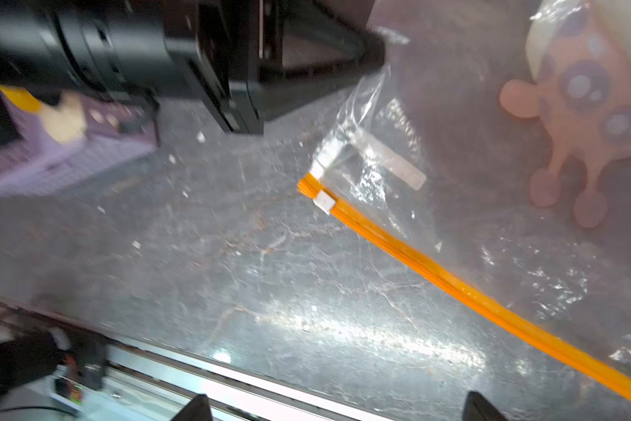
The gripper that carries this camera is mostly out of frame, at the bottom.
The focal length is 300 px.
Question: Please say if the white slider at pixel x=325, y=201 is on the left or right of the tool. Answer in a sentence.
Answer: The white slider at pixel x=325, y=201 is positioned to the gripper's left.

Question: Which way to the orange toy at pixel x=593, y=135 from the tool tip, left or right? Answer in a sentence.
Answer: In the photo, the orange toy at pixel x=593, y=135 is found to the right of the gripper.

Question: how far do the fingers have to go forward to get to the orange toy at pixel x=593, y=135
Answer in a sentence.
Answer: Along the tool axis, the orange toy at pixel x=593, y=135 sits beyond the tool tip by 14.8 cm.

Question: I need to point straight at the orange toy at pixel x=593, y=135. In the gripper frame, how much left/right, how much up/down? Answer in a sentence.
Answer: To line the gripper up with the orange toy at pixel x=593, y=135 in its own frame, it should move 17.4 cm right and 6.0 cm up.

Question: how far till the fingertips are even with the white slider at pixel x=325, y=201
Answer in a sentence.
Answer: The white slider at pixel x=325, y=201 lies ahead of the gripper tips, along the gripper axis, by 19.4 cm.

